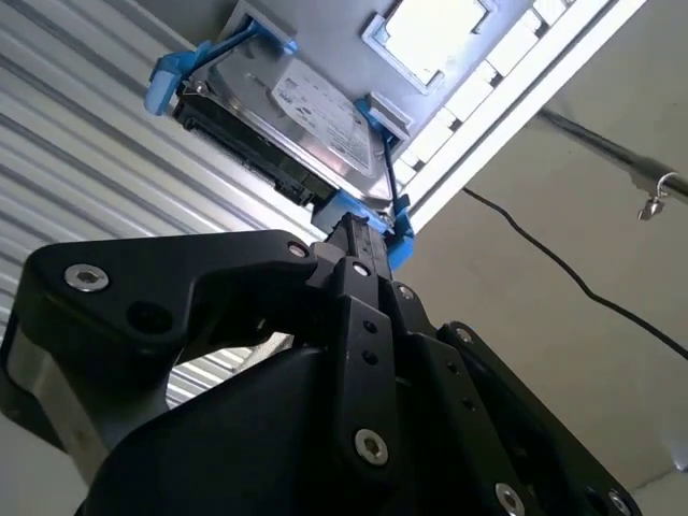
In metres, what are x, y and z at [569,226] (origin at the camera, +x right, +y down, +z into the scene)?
(0.696, -0.091, 1.299)

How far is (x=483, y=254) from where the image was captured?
1341 mm

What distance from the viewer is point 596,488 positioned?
3.14 inches

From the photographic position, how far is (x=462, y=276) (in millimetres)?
1388

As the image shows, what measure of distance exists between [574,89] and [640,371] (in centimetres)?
125.4

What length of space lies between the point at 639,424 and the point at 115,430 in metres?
2.390

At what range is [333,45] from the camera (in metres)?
0.277

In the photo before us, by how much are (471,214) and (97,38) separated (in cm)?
111.5

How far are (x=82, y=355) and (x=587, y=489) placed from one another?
0.092 metres

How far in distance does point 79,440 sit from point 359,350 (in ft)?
0.162

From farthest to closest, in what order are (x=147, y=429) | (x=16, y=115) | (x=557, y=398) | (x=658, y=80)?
(x=557, y=398) → (x=658, y=80) → (x=16, y=115) → (x=147, y=429)

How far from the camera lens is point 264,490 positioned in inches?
2.37

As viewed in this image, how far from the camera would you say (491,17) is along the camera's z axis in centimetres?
26.9

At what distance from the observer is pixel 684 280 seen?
1.435m

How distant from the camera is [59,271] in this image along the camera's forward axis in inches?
2.74

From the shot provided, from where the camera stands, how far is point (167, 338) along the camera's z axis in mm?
69

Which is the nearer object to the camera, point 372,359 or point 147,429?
point 147,429

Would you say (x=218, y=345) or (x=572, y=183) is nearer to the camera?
(x=218, y=345)

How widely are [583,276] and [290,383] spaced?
1565 mm

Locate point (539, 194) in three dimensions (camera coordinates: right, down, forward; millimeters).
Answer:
(570, -180, 1230)

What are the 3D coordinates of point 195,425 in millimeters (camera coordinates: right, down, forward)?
(-22, 25, 64)

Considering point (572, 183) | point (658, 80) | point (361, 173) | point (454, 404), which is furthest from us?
point (572, 183)

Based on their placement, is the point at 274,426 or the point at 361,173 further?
the point at 361,173
